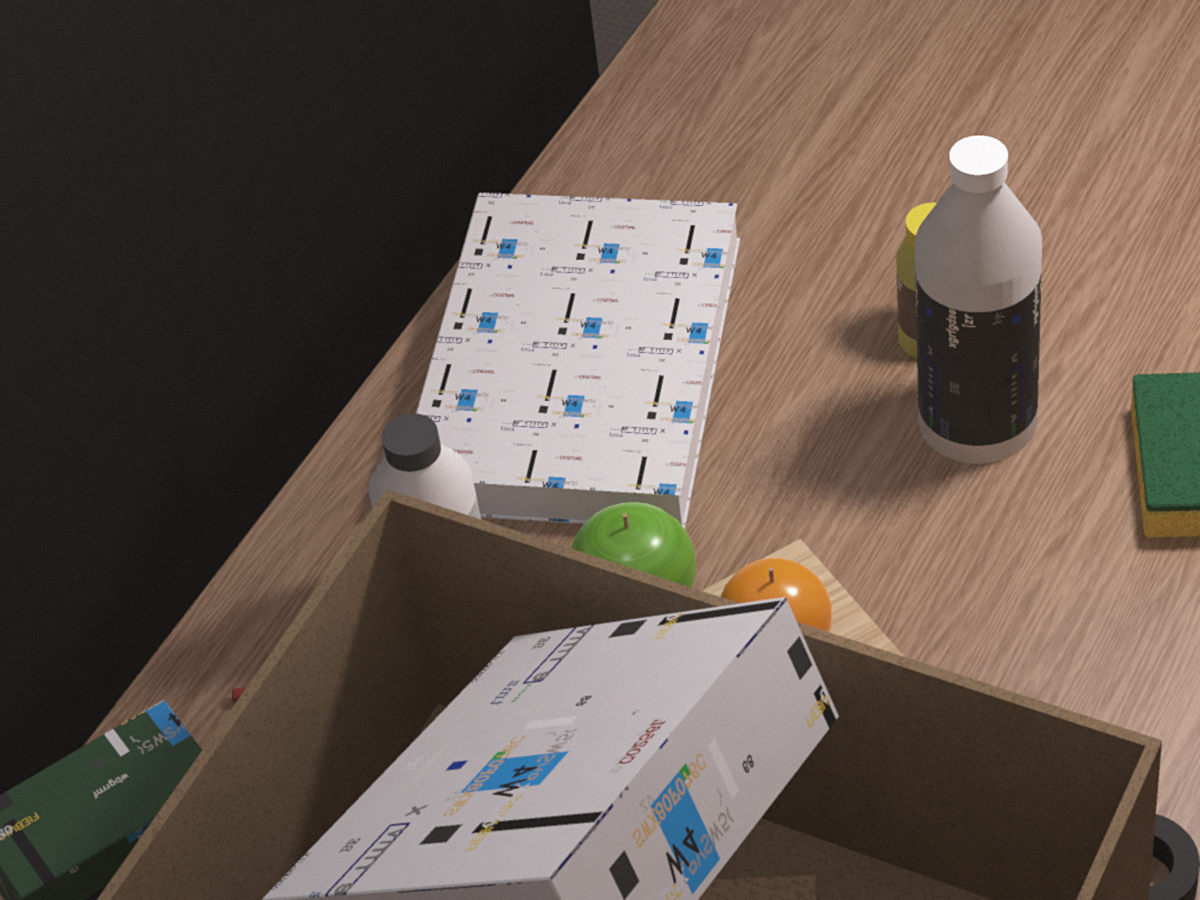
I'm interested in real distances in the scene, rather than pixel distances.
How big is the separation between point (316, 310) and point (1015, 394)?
723 millimetres

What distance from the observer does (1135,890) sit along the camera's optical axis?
1287 millimetres

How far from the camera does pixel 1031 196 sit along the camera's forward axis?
68.05 inches

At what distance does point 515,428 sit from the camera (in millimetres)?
1598

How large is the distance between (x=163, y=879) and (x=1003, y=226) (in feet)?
1.821

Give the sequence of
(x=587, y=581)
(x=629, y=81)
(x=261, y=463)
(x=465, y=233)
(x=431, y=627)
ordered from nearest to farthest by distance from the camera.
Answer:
(x=587, y=581) → (x=431, y=627) → (x=629, y=81) → (x=261, y=463) → (x=465, y=233)

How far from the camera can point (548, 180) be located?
5.847 feet

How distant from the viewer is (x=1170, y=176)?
172.8 cm

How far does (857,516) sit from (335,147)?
659 millimetres

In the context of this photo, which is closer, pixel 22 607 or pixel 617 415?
pixel 617 415

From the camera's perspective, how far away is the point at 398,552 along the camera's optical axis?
1.404 meters

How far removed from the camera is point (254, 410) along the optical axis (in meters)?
2.076

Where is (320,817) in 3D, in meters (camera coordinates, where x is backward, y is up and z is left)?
(-1.408, -0.186, 0.141)

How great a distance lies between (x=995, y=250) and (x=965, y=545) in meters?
0.174

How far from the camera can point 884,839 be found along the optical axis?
1391mm

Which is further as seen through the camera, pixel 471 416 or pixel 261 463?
pixel 261 463

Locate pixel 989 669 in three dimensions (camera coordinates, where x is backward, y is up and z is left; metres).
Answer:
(-1.487, -0.117, -0.208)

